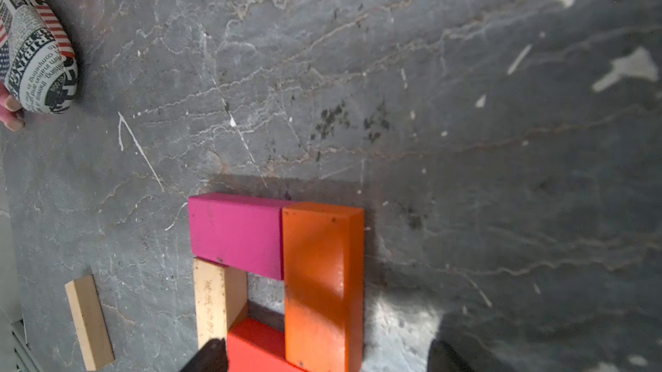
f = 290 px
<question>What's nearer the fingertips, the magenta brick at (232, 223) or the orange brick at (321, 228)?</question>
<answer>the orange brick</answer>
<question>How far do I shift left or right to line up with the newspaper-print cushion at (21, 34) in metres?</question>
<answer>0.23 meters to the left</answer>
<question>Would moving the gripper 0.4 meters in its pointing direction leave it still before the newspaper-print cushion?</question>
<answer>no</answer>
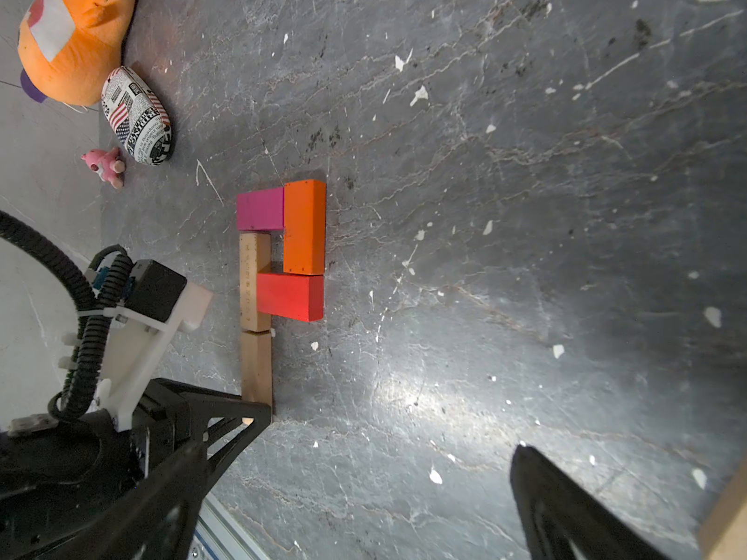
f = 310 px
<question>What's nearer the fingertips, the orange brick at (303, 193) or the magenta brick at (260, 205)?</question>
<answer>the orange brick</answer>
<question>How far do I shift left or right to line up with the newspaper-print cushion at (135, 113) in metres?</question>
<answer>0.26 meters to the left</answer>
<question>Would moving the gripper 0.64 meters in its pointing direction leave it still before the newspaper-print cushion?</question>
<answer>no</answer>
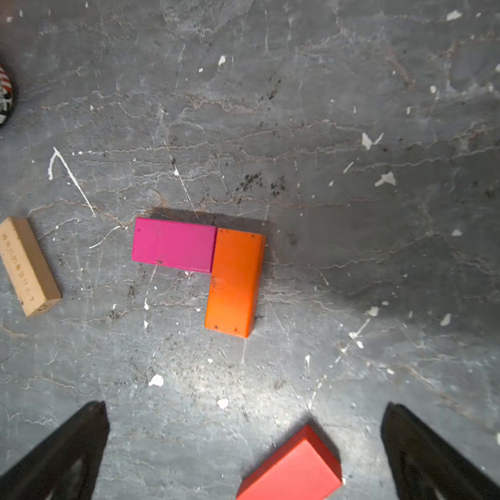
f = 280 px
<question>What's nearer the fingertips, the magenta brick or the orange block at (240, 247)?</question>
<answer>the orange block</answer>
